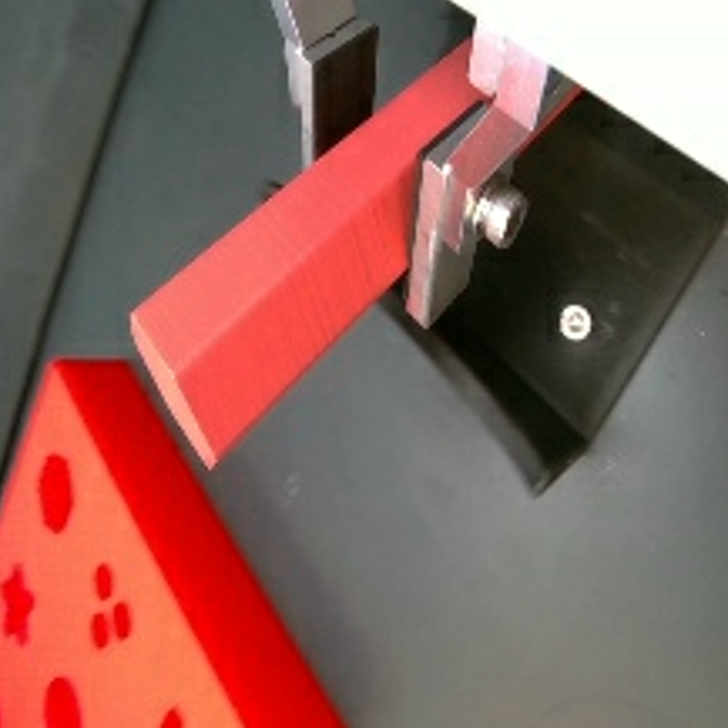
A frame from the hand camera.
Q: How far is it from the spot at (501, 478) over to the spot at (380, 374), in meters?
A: ~0.065 meters
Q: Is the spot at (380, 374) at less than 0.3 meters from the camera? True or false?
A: true
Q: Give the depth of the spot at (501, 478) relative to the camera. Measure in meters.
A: ~0.219 meters
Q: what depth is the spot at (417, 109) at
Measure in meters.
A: ~0.143 meters
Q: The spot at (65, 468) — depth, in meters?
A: ~0.319 meters
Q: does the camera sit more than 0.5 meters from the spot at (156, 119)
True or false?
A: false
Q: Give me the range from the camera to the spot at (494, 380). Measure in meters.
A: ~0.176 meters
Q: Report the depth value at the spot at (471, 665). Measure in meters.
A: ~0.225 meters
